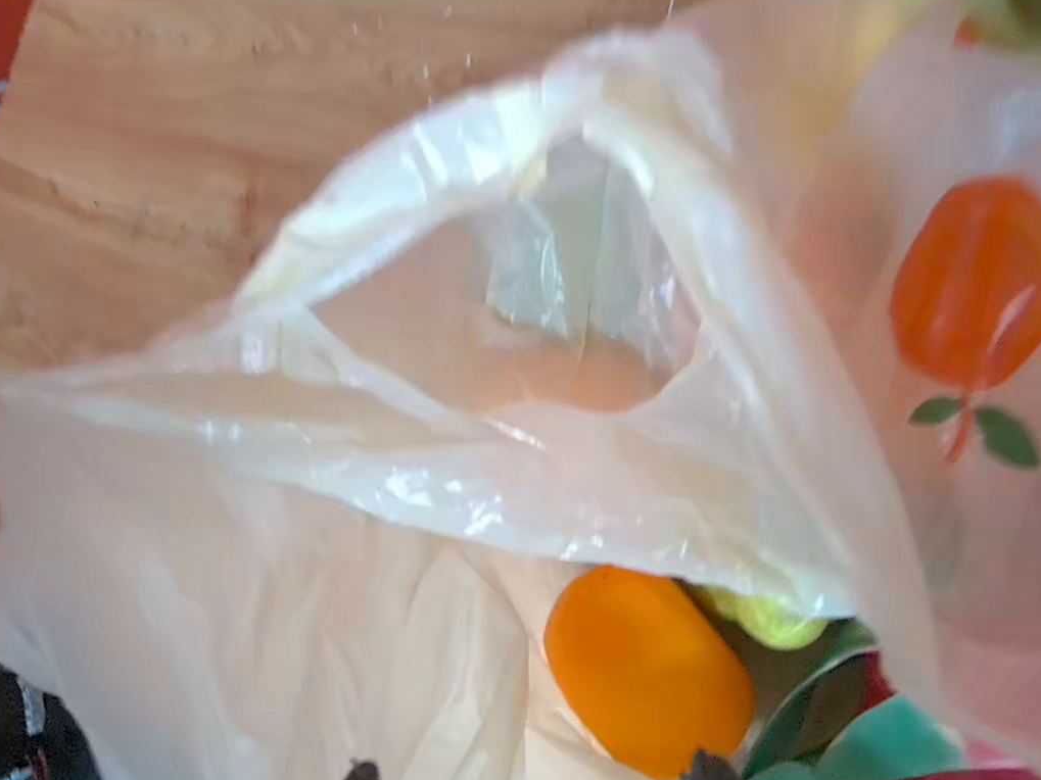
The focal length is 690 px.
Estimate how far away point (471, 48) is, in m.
0.361
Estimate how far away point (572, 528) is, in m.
0.175
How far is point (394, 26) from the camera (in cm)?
38.6
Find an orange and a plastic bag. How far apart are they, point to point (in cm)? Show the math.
Orange: at (654, 683), depth ≈ 21.2 cm
Plastic bag: at (593, 334), depth ≈ 21.5 cm
Offset in the image plane ≈ 10.3 cm
Depth offset = 21.5 - 21.2 = 0.3 cm
Total distance = √(offset in the image plane² + depth offset²) = √(10.3² + 0.3²) = 10.3 cm
